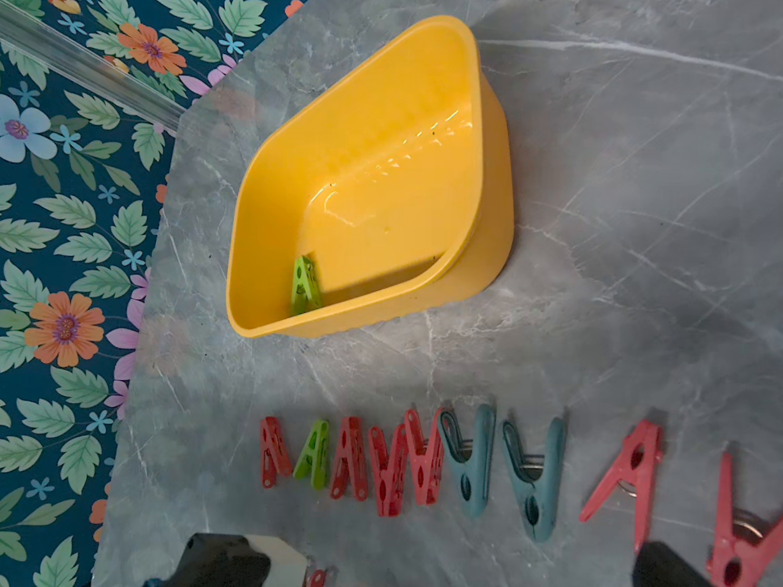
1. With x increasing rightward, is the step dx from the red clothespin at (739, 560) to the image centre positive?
no
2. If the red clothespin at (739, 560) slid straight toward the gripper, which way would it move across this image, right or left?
left
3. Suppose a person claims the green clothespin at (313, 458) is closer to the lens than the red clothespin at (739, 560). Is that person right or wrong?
wrong
